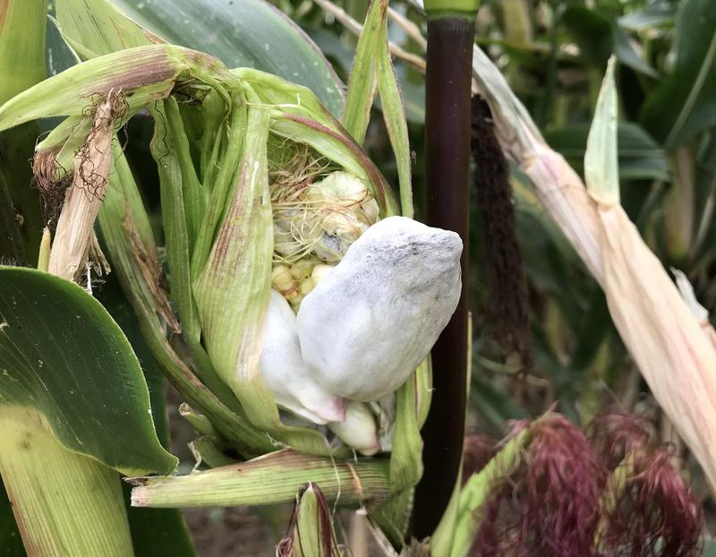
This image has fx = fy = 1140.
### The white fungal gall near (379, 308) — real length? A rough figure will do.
About 8 centimetres.

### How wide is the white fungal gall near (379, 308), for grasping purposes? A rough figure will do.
About 5 centimetres.

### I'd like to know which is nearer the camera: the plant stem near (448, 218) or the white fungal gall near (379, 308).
The white fungal gall.

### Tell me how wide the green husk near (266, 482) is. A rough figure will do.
About 2 centimetres.

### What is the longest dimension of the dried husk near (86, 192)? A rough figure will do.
About 8 centimetres.

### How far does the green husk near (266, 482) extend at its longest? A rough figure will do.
About 11 centimetres.

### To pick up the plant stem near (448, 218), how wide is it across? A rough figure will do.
About 2 centimetres.

